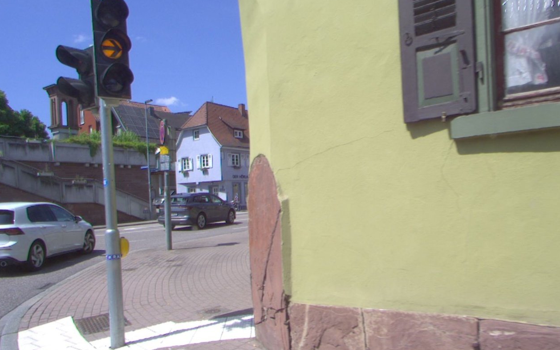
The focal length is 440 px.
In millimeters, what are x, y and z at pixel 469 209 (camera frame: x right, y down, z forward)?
(1206, 208, 2652)

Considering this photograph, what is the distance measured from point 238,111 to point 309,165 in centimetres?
4449

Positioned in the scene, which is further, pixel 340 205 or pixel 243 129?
pixel 243 129

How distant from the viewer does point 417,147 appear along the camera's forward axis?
9.37 ft

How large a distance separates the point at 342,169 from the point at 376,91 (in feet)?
1.96

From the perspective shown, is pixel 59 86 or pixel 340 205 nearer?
pixel 340 205

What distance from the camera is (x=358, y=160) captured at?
3.15 metres

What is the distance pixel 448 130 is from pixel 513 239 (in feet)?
2.52

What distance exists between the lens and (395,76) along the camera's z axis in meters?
2.98

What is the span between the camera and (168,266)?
30.0 feet

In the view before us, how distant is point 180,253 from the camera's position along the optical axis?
1139 centimetres

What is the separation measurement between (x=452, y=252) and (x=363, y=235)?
64 cm

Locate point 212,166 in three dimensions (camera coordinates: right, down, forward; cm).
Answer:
(-613, -75, 4181)

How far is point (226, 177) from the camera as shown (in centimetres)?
4150

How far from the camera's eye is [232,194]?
138 feet

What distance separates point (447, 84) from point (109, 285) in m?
6.53

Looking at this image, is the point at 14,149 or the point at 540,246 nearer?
the point at 540,246

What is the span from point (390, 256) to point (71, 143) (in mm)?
31845

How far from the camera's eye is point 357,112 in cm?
315

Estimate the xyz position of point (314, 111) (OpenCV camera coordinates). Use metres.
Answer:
(0.27, -0.46, 3.37)

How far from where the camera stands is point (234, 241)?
13801 millimetres

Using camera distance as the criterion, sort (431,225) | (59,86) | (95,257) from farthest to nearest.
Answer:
(95,257)
(59,86)
(431,225)

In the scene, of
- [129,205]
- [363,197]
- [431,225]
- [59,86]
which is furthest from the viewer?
[129,205]
